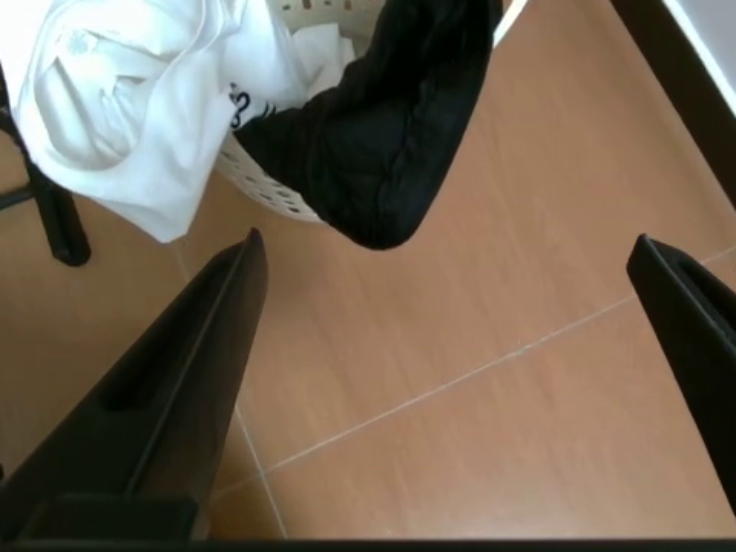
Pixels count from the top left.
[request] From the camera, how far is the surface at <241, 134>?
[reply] 44.0 centimetres.
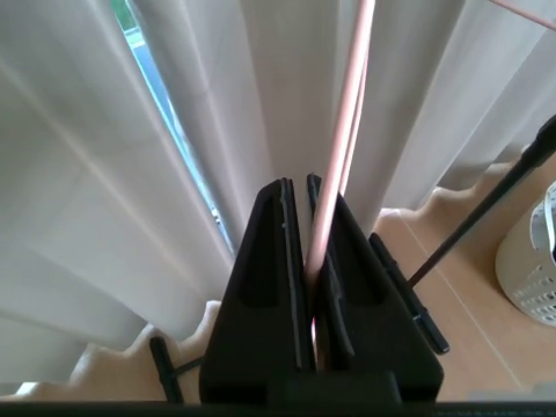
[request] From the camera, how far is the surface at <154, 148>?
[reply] 45.2 centimetres.
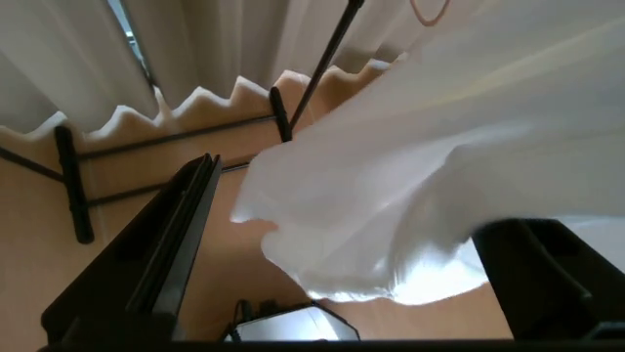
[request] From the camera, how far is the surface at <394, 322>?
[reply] 120.8 centimetres.
